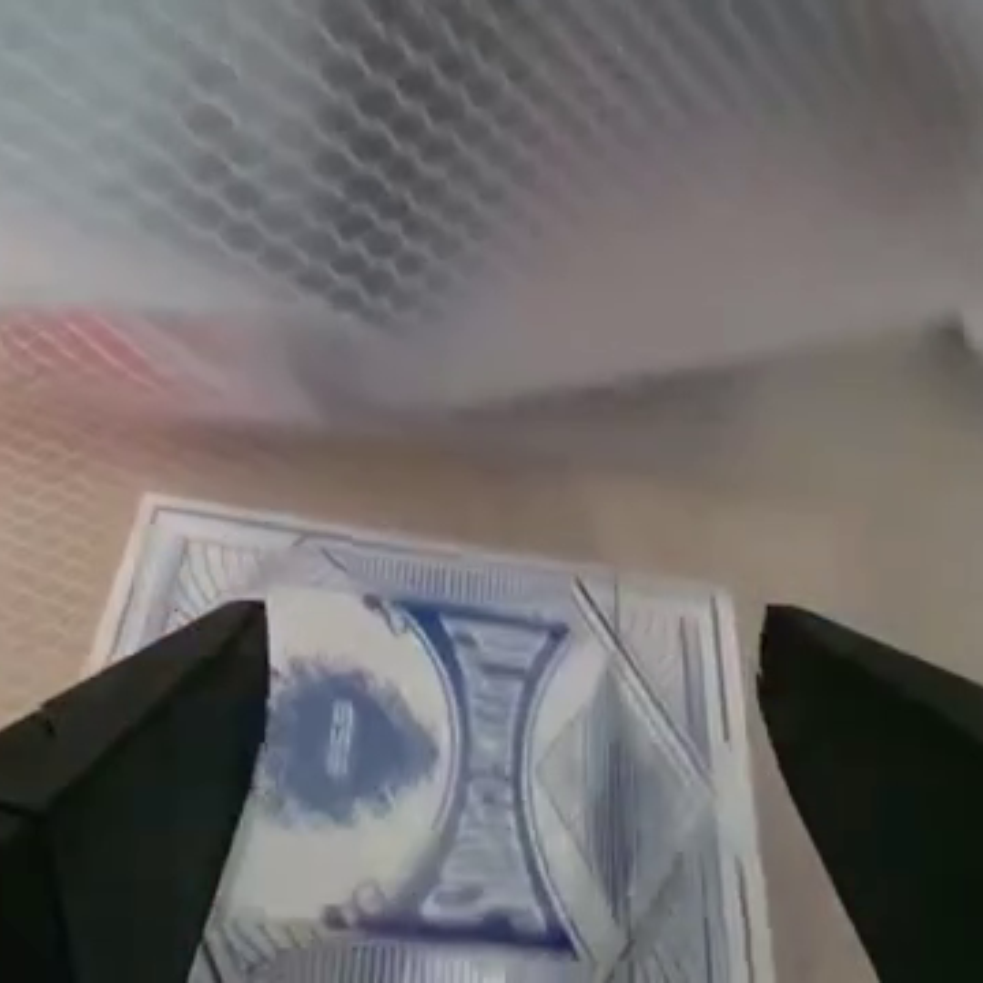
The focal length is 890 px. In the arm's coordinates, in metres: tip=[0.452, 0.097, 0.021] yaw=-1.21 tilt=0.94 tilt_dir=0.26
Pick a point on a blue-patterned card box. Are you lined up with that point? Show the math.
Blue-patterned card box: at (498, 834)
Going straight down, the gripper lands at: (470, 724)
Gap right in the image ≈ 0.004 m
Gap up in the image ≈ -0.015 m
Image right, in the arm's axes = (cos(yaw), sin(yaw)) = (cos(-1.21), sin(-1.21)) = (0.353, -0.936)
Image up, in the arm's axes = (-sin(yaw), cos(yaw)) = (0.936, 0.353)
Move = gap right * image right + gap up * image up = 0.004 * (0.353, -0.936) + (-0.015) * (0.936, 0.353) = (-0.013, -0.009) m
New position = tip + move = (0.452, 0.097) + (-0.013, -0.009) = (0.439, 0.088) m
Distance to move = sqrt((-0.013)^2 + (-0.009)^2) = 0.016 m
Lined up (within 0.02 m)? 0.016 < 0.02, so yes
